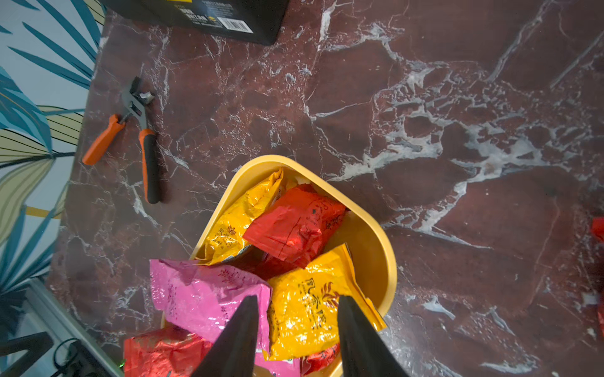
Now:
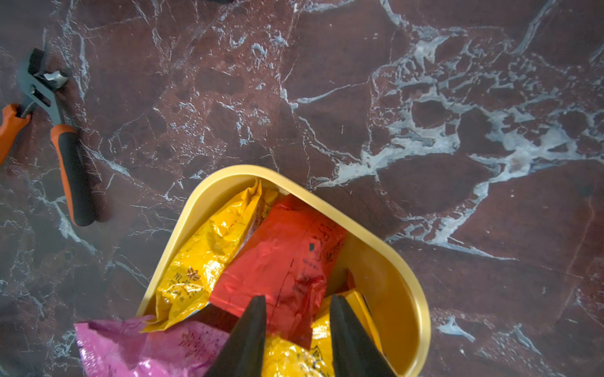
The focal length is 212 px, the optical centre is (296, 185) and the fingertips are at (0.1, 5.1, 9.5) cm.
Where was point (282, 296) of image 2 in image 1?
[289, 238]
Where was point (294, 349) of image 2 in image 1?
[296, 280]
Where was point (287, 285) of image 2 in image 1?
[294, 232]
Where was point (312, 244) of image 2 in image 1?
[314, 210]
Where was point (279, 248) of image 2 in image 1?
[291, 210]
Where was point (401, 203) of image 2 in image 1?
[394, 197]
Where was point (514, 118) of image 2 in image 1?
[487, 131]
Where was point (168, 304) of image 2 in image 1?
[212, 250]
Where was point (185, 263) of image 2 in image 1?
[226, 222]
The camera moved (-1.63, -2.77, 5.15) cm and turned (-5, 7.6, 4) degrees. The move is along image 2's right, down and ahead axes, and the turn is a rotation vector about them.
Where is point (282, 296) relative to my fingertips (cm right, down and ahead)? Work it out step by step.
Match in image 1: (289, 238)
Lens distortion: small
Without the rotation = (289, 238) rotated by (5, -7.6, -4) degrees = (264, 221)
Disparity in y = 221 − 296 = -75 px
Pixels from centre = 221 − 185 = 36 px
Depth = (focal length × move down − pixels from centre × move ahead) ÷ disparity = (212 × (-2.77) − 36 × 5.15) ÷ (-75) = (-587.24 − 185.4) ÷ (-75) = -772.64 ÷ (-75) = 10.3 cm
Right of the camera ≈ -0.7 cm
Down from the camera ≈ 5.1 cm
Offset = (right, down, depth) − fingertips = (-0.7, 5.1, 10.3) − (0.1, 5.1, 9.5) = (-0.8, 0.0, 0.8) cm
Between the fingers? maybe
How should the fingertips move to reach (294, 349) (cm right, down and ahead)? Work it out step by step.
Match in image 1: (296, 280)
Lens distortion: small
Without the rotation = (296, 280) rotated by (5, -7.6, -4) degrees = (274, 260)
Disparity in y = 260 − 349 = -89 px
Pixels from centre = 260 − 185 = 75 px
Depth = (focal length × move down − pixels from centre × move ahead) ÷ disparity = (212 × (-2.77) − 75 × 5.15) ÷ (-89) = (-587.24 − 386.25) ÷ (-89) = -973.49 ÷ (-89) = 10.9 cm
Right of the camera ≈ -0.1 cm
Down from the camera ≈ 7.9 cm
Offset = (right, down, depth) − fingertips = (-0.1, 7.9, 10.9) − (0.1, 5.1, 9.5) = (-0.2, 2.8, 1.4) cm
Between the fingers? no
